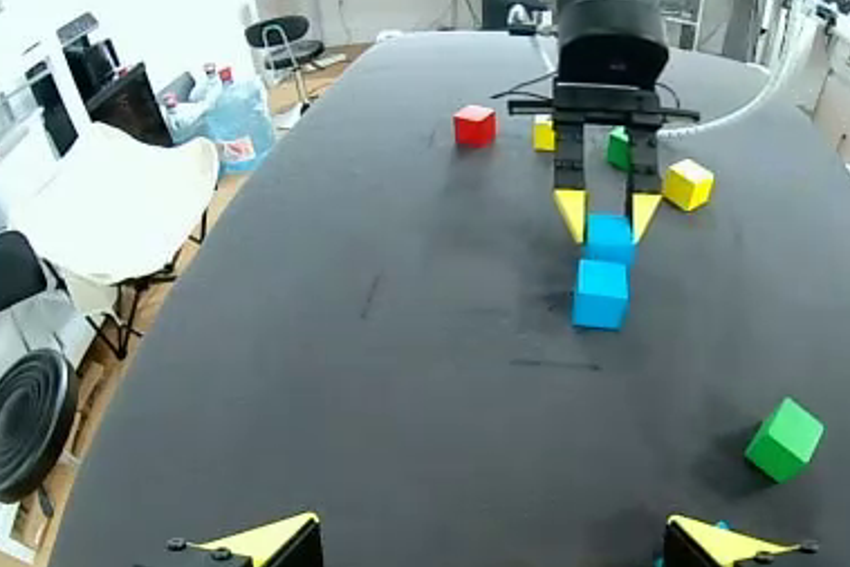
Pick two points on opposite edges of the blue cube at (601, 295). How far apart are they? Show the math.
Actual size ~ 4.0 cm
Edge pixels: (597, 328), (605, 264)
Size in the image = sqrt((605 - 597)**2 + (328 - 264)**2) = 64 px
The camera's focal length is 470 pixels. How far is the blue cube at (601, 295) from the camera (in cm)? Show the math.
Depth = focal length * actual size / size in the image = 470 * 4.0 / 64 = 29.4 cm
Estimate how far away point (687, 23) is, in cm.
198.0
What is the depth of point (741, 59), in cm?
211.8
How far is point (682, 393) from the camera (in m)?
0.265
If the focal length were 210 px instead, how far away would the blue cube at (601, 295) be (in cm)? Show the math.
Depth = focal length * actual size / size in the image = 210 * 4.0 / 64 = 13.1 cm
